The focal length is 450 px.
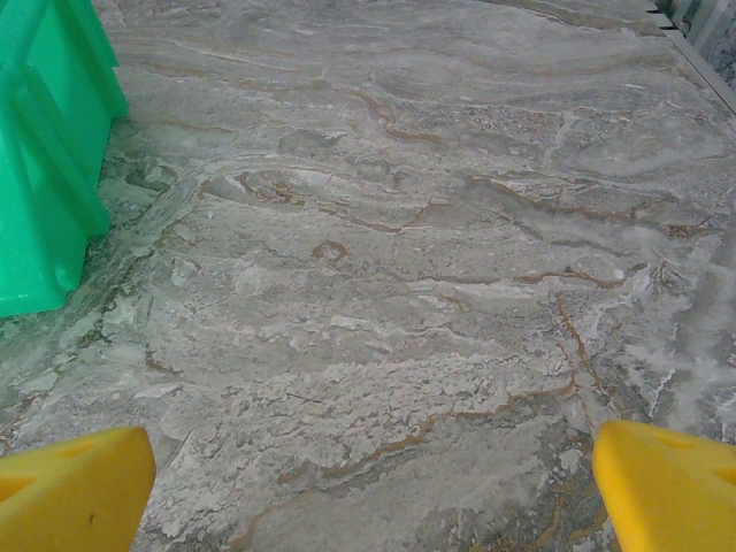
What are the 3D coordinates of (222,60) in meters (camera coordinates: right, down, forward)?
(-0.096, -0.141, 0.292)

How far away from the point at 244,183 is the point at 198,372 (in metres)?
0.100

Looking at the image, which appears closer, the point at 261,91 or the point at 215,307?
the point at 215,307

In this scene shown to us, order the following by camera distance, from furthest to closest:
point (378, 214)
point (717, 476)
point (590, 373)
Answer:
point (378, 214)
point (590, 373)
point (717, 476)

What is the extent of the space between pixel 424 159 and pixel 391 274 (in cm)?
7.7

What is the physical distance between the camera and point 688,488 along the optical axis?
6.8 centimetres

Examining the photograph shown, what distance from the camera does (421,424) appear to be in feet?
0.498

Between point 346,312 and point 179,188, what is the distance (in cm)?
11.0

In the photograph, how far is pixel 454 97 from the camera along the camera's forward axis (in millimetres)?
268

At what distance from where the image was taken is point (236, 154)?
235 millimetres

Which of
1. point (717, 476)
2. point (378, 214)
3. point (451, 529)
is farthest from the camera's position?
point (378, 214)

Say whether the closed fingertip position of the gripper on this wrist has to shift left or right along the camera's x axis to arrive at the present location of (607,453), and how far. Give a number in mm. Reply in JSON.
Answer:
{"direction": "right", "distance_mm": 47}

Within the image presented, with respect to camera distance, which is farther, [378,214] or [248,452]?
[378,214]

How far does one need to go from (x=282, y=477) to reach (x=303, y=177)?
14.1 centimetres

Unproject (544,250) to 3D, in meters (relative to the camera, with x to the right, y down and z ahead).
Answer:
(0.077, -0.012, 0.198)

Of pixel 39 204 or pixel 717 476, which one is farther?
pixel 39 204

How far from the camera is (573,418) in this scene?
153mm

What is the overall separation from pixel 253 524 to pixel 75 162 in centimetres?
15.3

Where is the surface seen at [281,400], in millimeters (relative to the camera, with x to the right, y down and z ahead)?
(-31, 43, 157)

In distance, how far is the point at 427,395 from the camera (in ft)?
0.518

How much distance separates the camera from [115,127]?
24.9cm

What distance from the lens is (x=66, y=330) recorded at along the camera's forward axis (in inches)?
6.79

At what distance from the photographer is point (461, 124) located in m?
0.252

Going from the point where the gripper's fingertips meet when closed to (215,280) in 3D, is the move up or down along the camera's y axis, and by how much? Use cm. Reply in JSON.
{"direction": "up", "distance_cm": 3.4}

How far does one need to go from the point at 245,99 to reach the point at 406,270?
0.155 m

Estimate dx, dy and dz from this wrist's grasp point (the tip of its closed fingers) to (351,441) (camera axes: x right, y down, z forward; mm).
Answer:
(-7, 19, 55)

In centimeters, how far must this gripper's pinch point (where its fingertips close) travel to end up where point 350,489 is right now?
5.6
